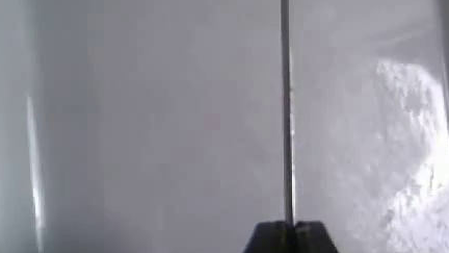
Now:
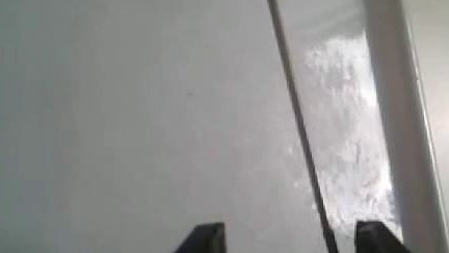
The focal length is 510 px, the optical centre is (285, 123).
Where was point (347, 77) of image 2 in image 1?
[424, 101]
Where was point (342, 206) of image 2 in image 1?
[415, 230]
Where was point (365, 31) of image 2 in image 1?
[442, 55]
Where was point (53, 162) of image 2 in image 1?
[159, 164]
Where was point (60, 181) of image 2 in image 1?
[164, 182]
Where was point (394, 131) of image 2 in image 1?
out of view
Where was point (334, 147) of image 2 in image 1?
[409, 169]
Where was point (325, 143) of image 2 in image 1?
[401, 165]
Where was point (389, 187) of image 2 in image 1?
out of view
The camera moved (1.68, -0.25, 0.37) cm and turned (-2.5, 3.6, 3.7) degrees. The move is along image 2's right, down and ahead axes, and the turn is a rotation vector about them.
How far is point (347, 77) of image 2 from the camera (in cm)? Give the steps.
Match in image 1: (424, 101)
Lens distortion: small
Without the rotation = (424, 101) rotated by (2.5, -3.6, -3.7) degrees = (388, 71)
Parallax in x = 388 − 347 = 41 px
Pixels from centre = 388 − 285 = 103 px
Depth = (focal length × move right − pixels from centre × move ahead) ÷ parallax = (510 × 1.68 − 103 × 0.37) ÷ 41 = (856.8 − 38.11) ÷ 41 = 818.69 ÷ 41 = 20.0 cm
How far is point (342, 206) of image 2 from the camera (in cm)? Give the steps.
Match in image 1: (415, 230)
Lens distortion: small
Without the rotation = (415, 230) rotated by (2.5, -3.6, -3.7) degrees = (386, 198)
Parallax in x = 386 − 342 = 44 px
Pixels from centre = 386 − 285 = 101 px
Depth = (focal length × move right − pixels from centre × move ahead) ÷ parallax = (510 × 1.68 − 101 × 0.37) ÷ 44 = (856.8 − 37.37) ÷ 44 = 819.43 ÷ 44 = 18.6 cm
